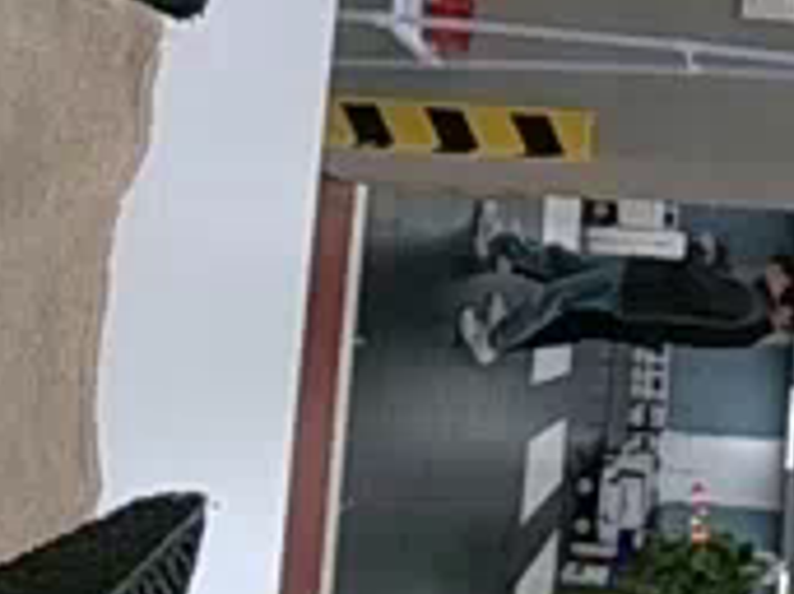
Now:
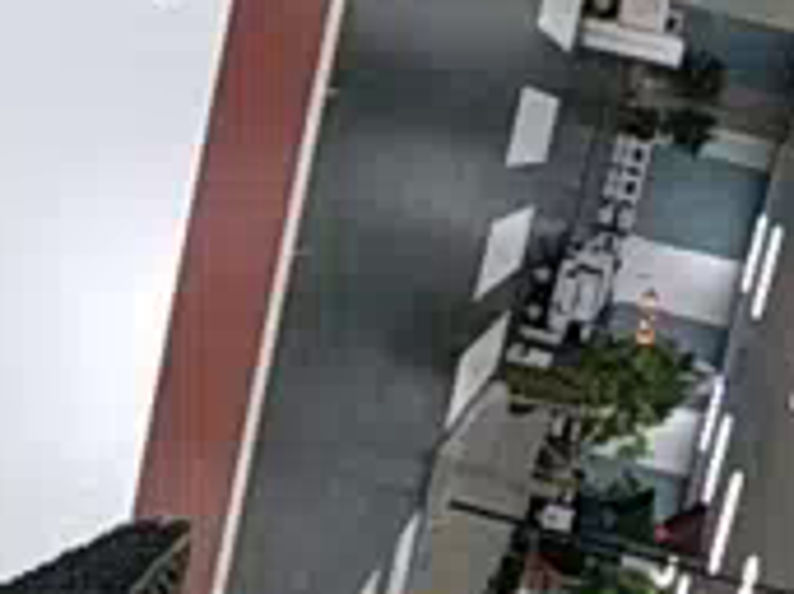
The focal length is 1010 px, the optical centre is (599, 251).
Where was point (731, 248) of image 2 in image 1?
[768, 427]
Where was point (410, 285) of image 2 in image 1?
[455, 520]
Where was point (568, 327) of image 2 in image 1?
[620, 536]
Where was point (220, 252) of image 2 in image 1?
hidden
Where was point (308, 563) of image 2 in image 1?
out of view
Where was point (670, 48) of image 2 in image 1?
[673, 242]
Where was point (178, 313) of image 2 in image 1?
hidden
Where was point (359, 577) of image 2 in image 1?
out of view
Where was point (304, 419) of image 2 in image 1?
out of view
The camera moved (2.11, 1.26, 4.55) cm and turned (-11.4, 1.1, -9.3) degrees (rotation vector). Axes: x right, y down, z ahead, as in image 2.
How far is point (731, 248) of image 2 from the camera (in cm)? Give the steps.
Match in image 1: (768, 427)
Lens distortion: small
Without the rotation = (768, 427) rotated by (11.4, -1.1, 9.3) degrees = (732, 248)
Shift in x = 732 − 731 = 1 px, too small to triangulate
Estimated depth ≈ 1376.8 cm
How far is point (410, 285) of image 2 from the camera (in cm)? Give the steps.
Match in image 1: (455, 520)
Lens distortion: small
Without the rotation = (455, 520) rotated by (11.4, -1.1, 9.3) degrees = (415, 287)
Shift in x = 415 − 410 = 5 px, too small to triangulate
Estimated depth ≈ 480.3 cm
